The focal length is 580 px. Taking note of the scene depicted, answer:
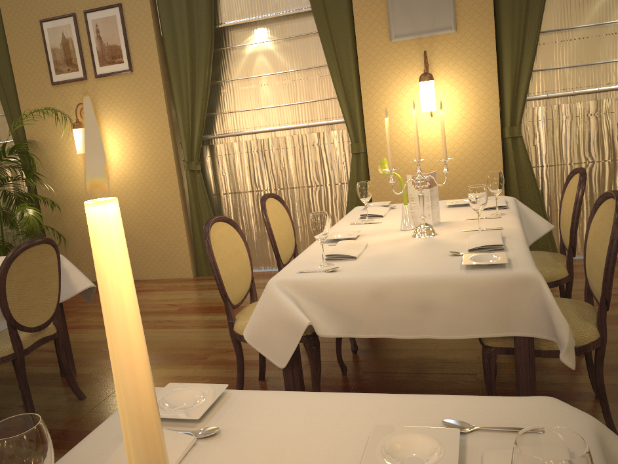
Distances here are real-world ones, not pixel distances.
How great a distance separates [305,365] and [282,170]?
2472mm

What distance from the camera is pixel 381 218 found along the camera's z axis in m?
3.42

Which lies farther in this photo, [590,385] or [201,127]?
[201,127]

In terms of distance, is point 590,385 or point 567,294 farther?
point 567,294

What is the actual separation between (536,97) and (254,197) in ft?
8.52

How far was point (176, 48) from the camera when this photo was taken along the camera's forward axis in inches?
207

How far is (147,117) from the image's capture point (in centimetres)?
546

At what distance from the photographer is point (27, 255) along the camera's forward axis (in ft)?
9.30

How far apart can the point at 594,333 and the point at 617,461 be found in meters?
1.29

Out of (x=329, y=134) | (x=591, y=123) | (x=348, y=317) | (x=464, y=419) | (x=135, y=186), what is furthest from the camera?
(x=135, y=186)

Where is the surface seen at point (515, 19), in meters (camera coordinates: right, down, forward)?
(1.58, -1.62, 4.45)

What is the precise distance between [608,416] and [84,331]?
3.59 m

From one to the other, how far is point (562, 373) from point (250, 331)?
5.24 ft

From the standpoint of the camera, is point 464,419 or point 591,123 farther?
point 591,123

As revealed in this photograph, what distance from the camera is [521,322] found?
211 cm

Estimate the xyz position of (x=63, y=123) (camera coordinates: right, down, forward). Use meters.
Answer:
(-2.44, -1.08, 5.73)

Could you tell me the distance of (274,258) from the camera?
221 inches

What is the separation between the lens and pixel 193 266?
5705mm

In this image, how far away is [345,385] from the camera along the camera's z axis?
302cm

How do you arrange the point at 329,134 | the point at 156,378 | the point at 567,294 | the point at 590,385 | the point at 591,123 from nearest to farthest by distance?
the point at 590,385 < the point at 567,294 < the point at 156,378 < the point at 591,123 < the point at 329,134

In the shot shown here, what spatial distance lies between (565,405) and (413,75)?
3.93 metres

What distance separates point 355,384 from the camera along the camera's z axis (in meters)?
3.03

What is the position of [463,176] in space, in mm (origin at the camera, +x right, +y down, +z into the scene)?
(1262, -452, 4785)
